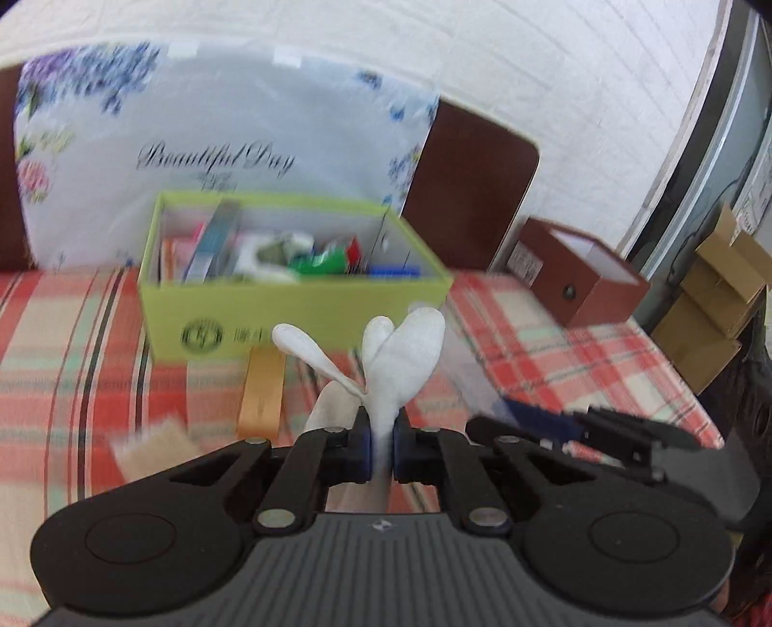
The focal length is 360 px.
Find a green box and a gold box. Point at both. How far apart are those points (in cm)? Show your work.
Green box: pixel (295, 309), depth ≈ 28.5 cm
Gold box: pixel (261, 396), depth ≈ 25.9 cm
Offset in the image plane ≈ 7.0 cm
Depth offset = 28.5 - 25.9 = 2.6 cm
Distance = √(offset in the image plane² + depth offset²) = √(7.0² + 2.6²) = 7.5 cm
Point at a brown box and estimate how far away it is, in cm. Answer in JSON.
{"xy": [579, 278], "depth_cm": 49.4}
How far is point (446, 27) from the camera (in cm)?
31.3
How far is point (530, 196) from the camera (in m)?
0.557
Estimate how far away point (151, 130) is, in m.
0.262
